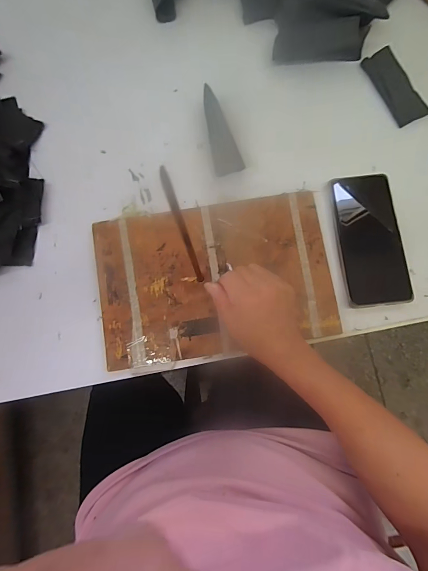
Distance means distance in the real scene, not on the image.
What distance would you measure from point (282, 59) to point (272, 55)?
0.01 meters

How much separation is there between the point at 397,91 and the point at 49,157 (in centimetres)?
46.7

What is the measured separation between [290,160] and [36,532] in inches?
55.12

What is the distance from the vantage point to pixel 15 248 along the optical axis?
0.38 meters

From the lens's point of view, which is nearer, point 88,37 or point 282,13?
point 282,13

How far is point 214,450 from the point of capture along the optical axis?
0.34 metres

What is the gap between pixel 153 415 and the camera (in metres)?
0.52

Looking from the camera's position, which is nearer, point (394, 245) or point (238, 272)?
point (238, 272)

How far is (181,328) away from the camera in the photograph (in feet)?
1.18

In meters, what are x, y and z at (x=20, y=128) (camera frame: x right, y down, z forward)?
(-0.253, -0.206, 0.408)

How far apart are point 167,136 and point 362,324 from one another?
34.6 centimetres

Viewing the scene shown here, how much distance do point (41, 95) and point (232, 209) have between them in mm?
313

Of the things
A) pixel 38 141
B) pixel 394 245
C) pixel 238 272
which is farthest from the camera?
pixel 38 141

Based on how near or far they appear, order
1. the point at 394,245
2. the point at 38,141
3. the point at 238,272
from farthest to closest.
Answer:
1. the point at 38,141
2. the point at 394,245
3. the point at 238,272

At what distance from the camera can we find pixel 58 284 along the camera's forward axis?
1.279 ft

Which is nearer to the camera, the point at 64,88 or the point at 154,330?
the point at 154,330

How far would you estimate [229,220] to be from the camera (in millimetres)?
383

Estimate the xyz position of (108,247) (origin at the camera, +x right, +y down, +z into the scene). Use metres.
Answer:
(-0.128, -0.046, 0.375)

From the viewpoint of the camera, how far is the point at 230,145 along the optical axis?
39.9cm

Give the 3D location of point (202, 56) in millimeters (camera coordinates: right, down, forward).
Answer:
(-16, -319, 433)

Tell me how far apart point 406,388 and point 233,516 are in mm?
1085

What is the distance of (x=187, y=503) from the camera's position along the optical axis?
10.63 inches

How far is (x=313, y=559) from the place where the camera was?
0.21m
